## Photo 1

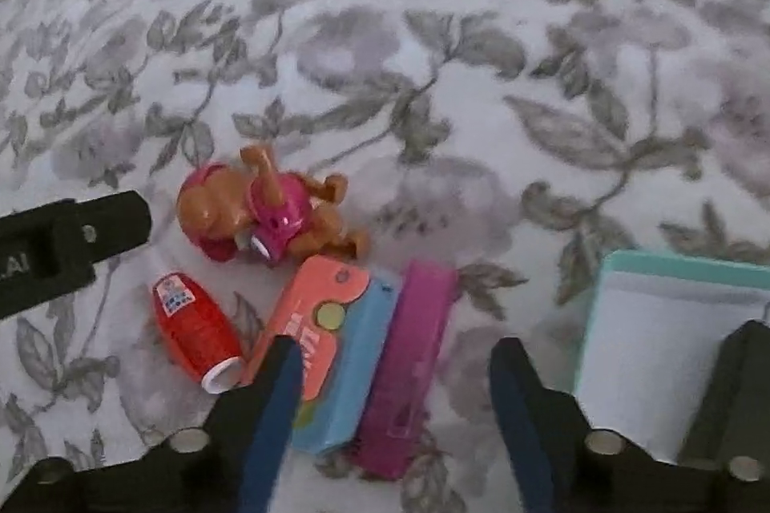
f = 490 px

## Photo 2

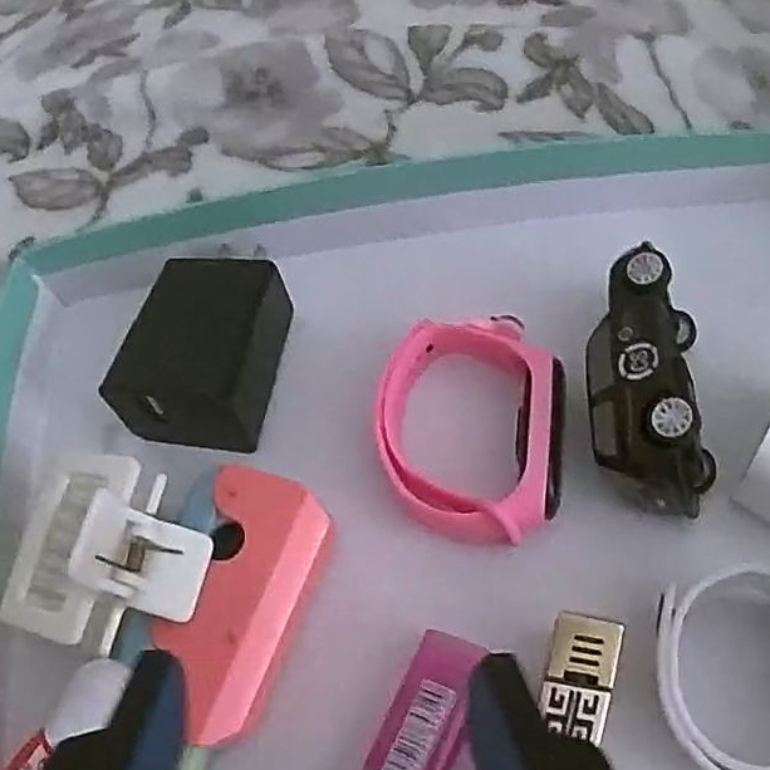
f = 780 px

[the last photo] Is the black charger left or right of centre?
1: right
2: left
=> 2
